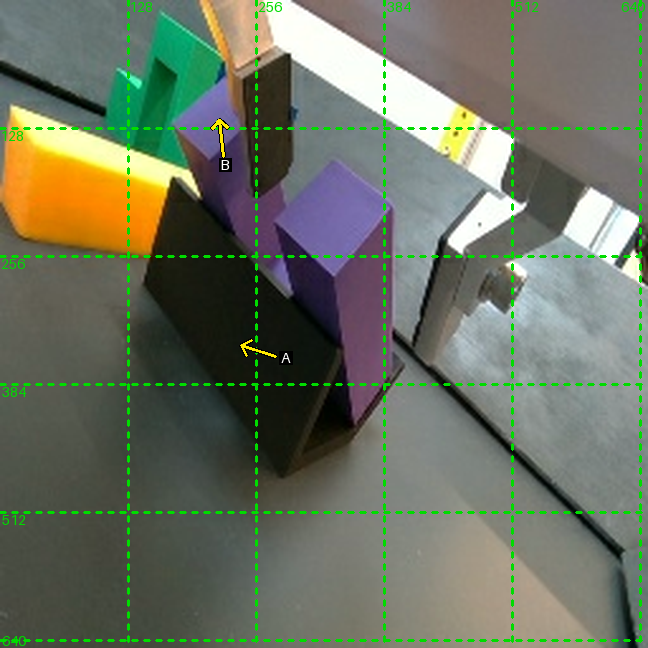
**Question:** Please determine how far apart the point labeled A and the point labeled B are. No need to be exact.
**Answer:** ~7 cm

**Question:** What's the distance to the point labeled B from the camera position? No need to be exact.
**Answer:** ~17 cm

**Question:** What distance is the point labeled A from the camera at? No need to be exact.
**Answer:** ~18 cm

